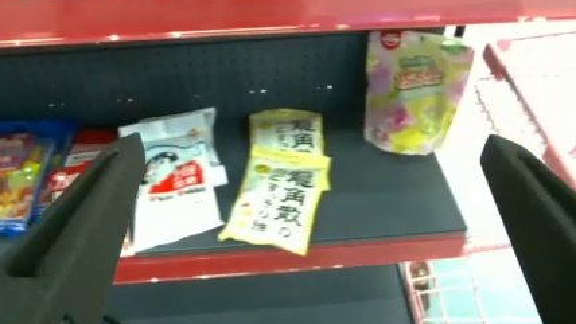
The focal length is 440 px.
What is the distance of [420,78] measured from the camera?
727 mm

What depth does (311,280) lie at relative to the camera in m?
1.038

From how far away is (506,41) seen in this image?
0.666 m

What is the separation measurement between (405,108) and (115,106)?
0.516 meters

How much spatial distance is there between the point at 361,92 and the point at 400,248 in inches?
11.93

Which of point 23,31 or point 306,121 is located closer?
point 23,31

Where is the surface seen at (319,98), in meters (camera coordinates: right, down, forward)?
(0.059, -0.118, 0.836)

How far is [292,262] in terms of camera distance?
0.669 meters

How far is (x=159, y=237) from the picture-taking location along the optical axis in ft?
2.163

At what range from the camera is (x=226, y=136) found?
80.9cm

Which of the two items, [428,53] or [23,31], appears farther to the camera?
[428,53]

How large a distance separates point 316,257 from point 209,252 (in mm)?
163

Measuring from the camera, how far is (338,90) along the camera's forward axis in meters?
0.828

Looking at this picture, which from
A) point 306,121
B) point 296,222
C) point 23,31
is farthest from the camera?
point 306,121

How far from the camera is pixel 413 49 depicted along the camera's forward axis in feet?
2.351

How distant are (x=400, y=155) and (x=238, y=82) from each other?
315 millimetres

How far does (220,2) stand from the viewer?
356mm

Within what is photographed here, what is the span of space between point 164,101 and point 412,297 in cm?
68.5

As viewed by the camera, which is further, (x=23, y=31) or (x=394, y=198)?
(x=394, y=198)

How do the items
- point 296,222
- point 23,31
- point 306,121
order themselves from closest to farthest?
point 23,31 → point 296,222 → point 306,121

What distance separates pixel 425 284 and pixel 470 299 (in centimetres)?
13.4

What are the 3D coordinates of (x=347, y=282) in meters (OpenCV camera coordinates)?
(0.139, 0.283, 1.037)

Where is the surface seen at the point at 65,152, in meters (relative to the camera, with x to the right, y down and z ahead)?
(-0.388, -0.016, 0.764)
